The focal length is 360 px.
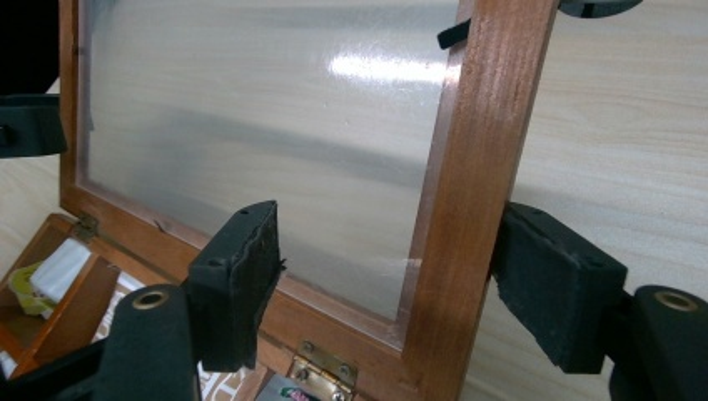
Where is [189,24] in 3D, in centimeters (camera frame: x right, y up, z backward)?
(-17.2, 18.4, -37.8)

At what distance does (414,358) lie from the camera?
0.093 metres

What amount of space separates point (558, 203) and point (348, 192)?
0.109 metres

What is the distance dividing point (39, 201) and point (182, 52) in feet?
0.637

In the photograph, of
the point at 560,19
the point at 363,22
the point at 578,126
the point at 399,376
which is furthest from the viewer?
the point at 363,22

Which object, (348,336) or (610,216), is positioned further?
(610,216)

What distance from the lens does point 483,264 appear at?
0.085m

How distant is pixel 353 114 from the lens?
0.785 ft

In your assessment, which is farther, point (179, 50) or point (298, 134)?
point (179, 50)

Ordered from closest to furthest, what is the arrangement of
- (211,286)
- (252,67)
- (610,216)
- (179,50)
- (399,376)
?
(211,286) < (399,376) < (610,216) < (252,67) < (179,50)

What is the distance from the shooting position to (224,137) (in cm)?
27.7

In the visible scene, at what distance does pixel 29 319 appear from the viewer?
0.216 metres

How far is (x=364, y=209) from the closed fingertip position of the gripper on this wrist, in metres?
0.092

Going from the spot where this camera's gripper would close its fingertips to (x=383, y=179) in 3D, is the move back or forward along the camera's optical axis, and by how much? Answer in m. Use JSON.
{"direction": "forward", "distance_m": 0.097}

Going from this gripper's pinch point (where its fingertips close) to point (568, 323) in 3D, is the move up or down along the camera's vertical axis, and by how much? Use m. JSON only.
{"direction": "down", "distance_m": 0.017}

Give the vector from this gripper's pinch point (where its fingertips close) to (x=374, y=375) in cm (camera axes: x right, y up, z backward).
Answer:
(-0.2, -5.0, -0.6)

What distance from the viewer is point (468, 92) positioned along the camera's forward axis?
0.085 m

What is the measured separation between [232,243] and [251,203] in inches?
6.50

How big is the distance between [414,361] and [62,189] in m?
0.247

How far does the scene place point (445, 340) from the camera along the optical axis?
3.52 inches

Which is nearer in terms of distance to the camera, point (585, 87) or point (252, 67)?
point (585, 87)

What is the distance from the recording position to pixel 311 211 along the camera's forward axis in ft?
0.714

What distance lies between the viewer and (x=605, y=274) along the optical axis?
6.5 centimetres

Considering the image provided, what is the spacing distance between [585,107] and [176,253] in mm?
217

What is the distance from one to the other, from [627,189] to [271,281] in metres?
0.160

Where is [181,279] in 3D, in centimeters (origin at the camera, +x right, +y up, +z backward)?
(-7.9, -3.7, -16.5)

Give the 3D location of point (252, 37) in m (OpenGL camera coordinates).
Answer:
(-0.090, 0.145, -0.323)
